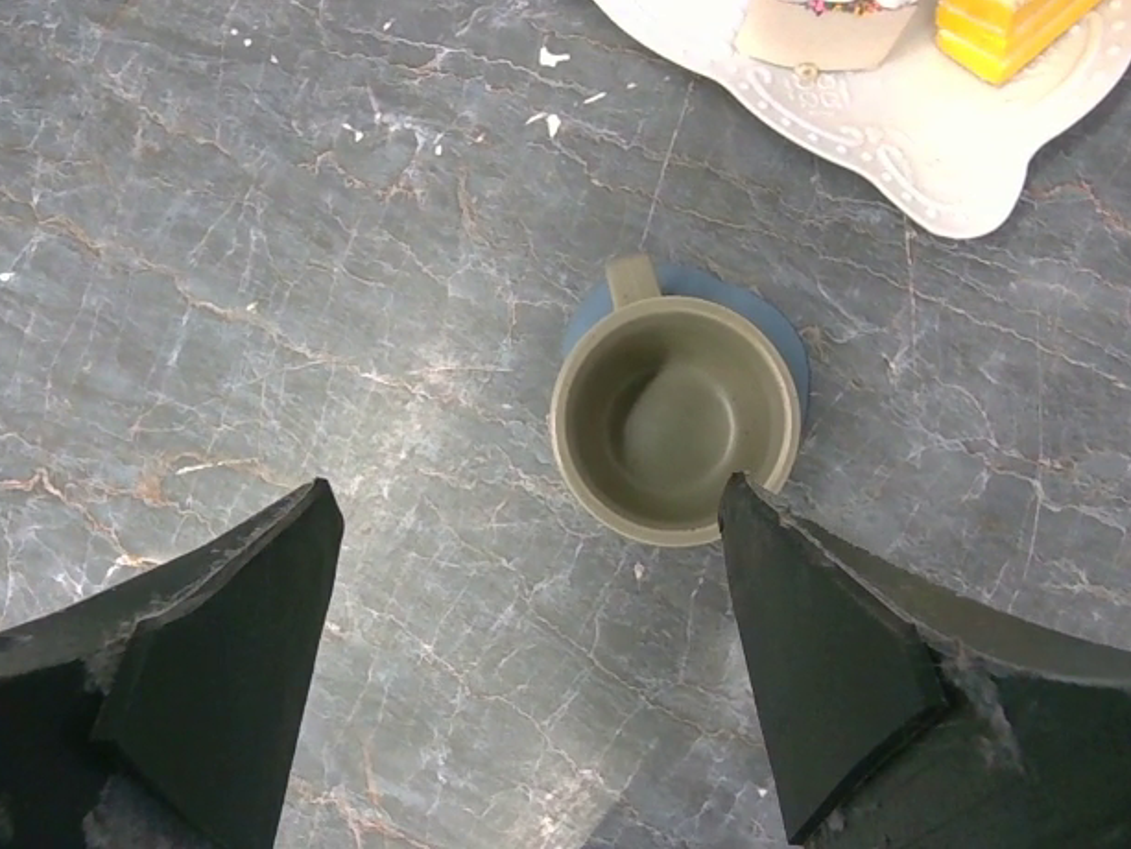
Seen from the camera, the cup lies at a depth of 266 mm.
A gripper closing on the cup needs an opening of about 65 mm.
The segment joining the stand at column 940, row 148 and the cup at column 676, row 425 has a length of 122 mm.
